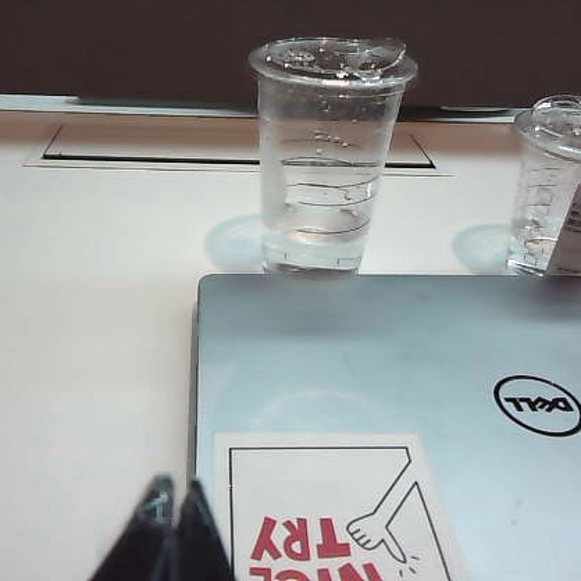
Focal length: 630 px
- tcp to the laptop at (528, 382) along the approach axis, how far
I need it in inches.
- 7.1 inches
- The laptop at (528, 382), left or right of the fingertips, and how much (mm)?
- 151 millimeters right
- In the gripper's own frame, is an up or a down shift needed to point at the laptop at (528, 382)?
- down
